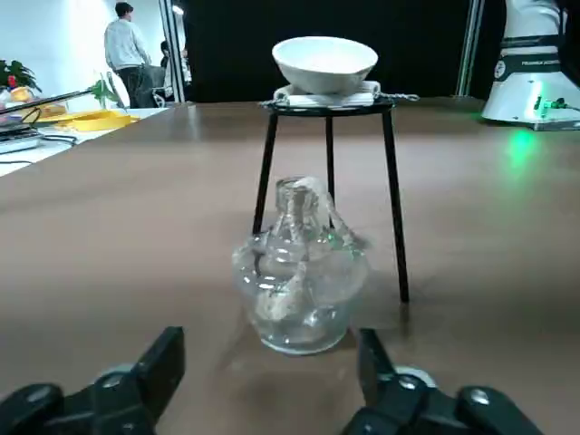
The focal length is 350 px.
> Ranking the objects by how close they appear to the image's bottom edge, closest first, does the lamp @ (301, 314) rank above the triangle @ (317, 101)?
yes
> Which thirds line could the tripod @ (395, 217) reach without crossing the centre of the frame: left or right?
right
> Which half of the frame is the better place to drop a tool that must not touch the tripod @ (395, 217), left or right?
left
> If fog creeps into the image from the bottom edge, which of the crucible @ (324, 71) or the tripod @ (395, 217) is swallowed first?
the tripod
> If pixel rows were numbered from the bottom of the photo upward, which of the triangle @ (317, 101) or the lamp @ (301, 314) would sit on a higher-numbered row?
the triangle
